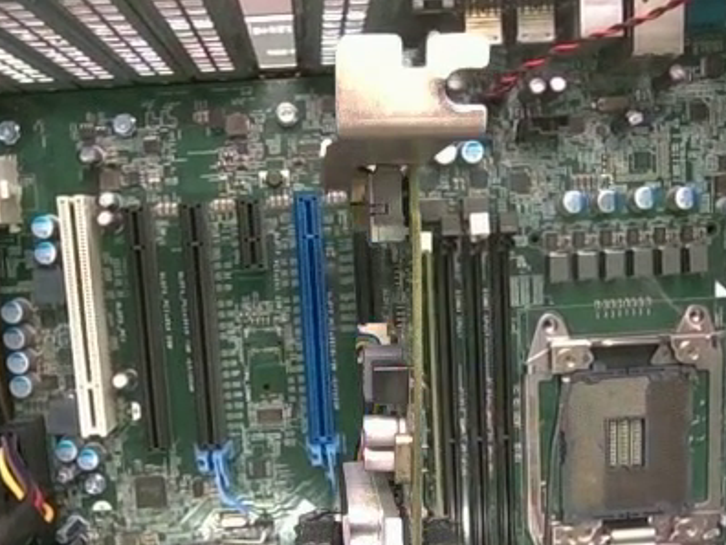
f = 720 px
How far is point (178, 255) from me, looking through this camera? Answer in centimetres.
26.1 cm

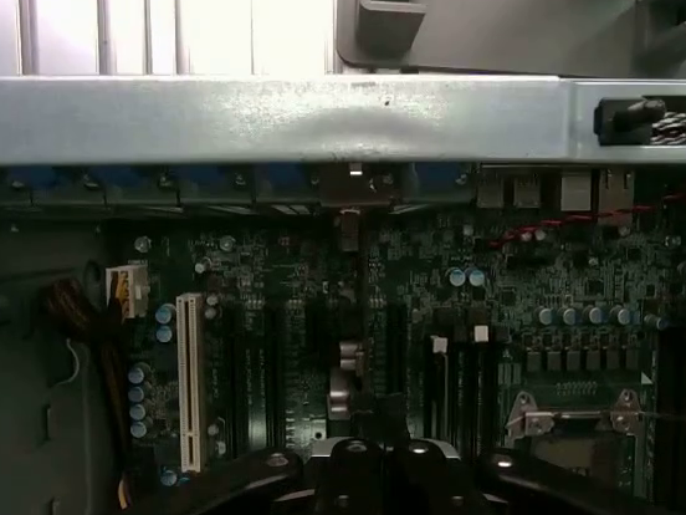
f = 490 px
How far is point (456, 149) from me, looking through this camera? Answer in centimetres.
9.6 cm

